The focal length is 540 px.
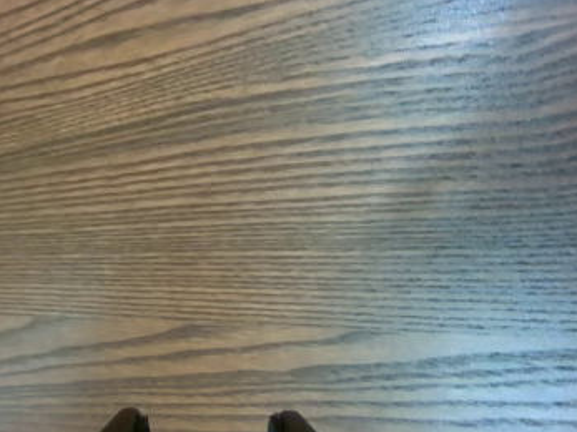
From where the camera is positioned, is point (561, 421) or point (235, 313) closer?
point (561, 421)

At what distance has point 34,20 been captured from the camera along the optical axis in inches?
8.37

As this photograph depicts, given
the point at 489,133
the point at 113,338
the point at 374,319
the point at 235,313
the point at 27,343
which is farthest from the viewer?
the point at 27,343

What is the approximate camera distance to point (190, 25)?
7.41 inches

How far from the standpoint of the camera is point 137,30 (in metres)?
0.196

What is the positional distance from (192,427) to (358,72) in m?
0.183

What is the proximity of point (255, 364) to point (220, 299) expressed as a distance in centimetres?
3.2

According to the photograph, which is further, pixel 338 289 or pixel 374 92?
pixel 338 289

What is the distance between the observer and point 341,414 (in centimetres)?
21.8

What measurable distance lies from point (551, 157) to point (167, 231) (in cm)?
13.8

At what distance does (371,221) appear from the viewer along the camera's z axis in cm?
18.7

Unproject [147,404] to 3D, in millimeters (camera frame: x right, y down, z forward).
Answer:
(-72, 96, 263)

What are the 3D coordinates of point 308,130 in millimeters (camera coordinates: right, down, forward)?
(6, -28, 185)

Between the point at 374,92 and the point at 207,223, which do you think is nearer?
the point at 374,92

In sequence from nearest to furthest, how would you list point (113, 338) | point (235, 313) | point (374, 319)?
1. point (374, 319)
2. point (235, 313)
3. point (113, 338)

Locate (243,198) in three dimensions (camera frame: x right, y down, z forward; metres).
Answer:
(-0.017, -0.006, 0.202)

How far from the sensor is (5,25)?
0.720 feet

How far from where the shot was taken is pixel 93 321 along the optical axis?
258 mm

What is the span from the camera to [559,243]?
16.8cm

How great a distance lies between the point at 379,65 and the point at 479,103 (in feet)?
0.100

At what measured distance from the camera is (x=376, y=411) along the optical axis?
8.30 inches

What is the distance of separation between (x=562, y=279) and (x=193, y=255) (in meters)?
0.129

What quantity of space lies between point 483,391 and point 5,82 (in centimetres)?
23.0
